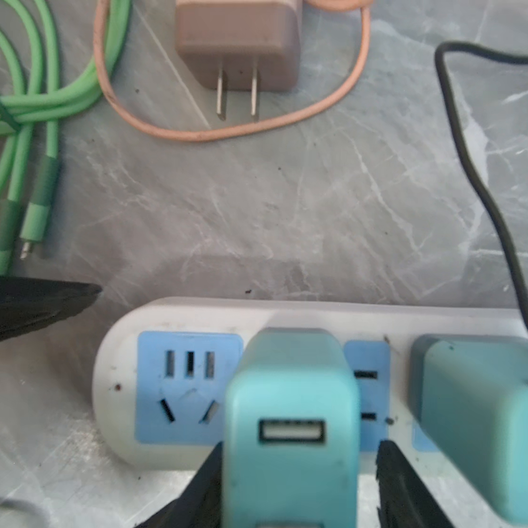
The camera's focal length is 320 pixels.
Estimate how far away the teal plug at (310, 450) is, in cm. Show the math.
Actual span ≈ 2.5 cm
Edges: (223, 448), (358, 452)
Span in the image = sqrt((358 - 223)^2 + (452 - 448)^2) = 135 px
Distance = focal length * actual span / span in the image = 320 * 2.5 / 135 = 5.9 cm
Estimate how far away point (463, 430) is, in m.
0.07
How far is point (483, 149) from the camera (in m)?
0.14
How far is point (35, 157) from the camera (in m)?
0.13
